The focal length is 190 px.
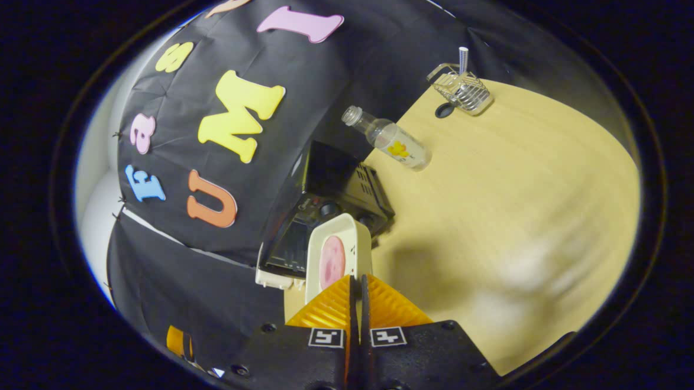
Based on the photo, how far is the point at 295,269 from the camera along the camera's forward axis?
46.6 centimetres

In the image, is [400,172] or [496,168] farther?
[400,172]

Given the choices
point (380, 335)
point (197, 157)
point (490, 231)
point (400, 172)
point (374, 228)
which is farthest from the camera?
point (197, 157)

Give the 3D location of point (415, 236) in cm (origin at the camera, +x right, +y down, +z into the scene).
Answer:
(12.3, 8.5, 31.7)

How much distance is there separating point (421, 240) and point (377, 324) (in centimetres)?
25.4

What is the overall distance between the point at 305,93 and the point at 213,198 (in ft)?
2.083

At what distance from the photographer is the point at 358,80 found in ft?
1.671

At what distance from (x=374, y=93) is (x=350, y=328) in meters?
0.668

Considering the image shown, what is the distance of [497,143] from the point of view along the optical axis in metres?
0.231

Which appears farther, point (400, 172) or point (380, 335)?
point (400, 172)

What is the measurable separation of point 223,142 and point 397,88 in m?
0.679

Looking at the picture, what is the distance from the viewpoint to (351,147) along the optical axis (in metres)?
0.675

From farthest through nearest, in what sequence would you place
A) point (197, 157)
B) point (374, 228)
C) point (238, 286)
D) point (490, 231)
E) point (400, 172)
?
point (238, 286) > point (197, 157) > point (400, 172) > point (374, 228) > point (490, 231)

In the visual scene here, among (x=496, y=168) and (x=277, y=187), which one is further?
(x=277, y=187)

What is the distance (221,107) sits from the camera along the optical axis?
51.1 cm

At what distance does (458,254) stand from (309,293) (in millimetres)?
216

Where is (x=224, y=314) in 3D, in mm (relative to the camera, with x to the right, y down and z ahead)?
(-685, 726, 654)

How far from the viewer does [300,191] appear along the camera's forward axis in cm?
29.3

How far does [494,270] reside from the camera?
16.8cm

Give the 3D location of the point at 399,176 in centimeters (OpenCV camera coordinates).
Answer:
(12.2, -5.0, 42.8)

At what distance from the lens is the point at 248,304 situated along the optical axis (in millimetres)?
689

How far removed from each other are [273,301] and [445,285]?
0.832 meters

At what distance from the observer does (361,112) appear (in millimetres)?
292
